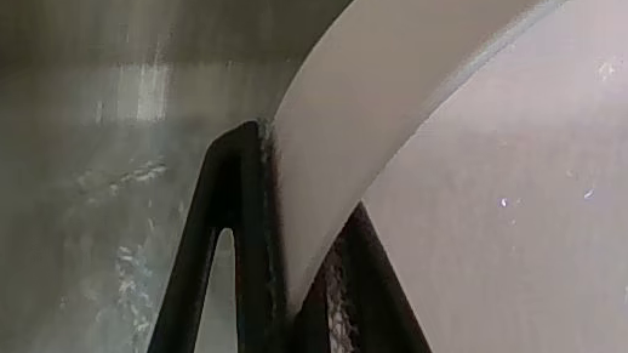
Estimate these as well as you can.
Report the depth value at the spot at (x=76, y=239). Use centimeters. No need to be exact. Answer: Close to 44 cm.
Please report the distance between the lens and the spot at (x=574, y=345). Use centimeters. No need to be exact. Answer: About 18 cm.
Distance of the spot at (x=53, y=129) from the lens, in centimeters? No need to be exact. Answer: I'd say 45 cm.
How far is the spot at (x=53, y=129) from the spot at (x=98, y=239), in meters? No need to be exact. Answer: Best guess: 0.07 m.
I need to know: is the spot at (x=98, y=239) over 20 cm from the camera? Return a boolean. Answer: true
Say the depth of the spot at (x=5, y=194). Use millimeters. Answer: The depth is 432 mm.
